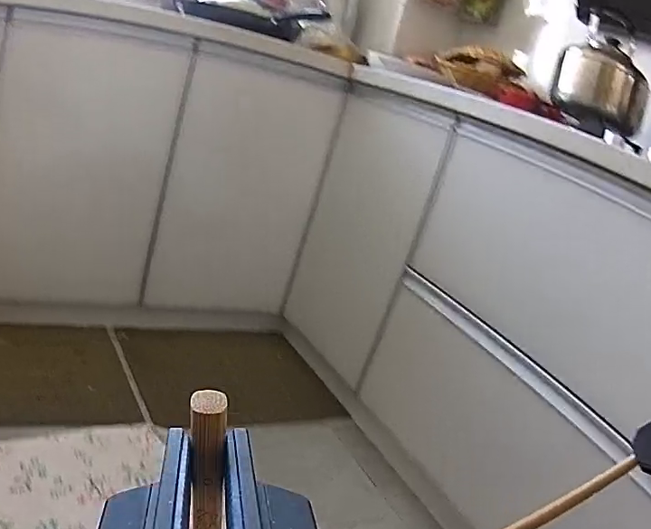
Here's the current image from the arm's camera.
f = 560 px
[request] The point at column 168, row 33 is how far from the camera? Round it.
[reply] 107 cm
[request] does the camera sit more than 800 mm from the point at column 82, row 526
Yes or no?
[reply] No
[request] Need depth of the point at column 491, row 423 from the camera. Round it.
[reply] 93 cm
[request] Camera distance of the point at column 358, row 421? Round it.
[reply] 129 cm
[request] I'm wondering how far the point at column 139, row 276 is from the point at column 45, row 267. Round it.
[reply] 23 cm
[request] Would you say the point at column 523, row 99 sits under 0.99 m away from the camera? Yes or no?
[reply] No
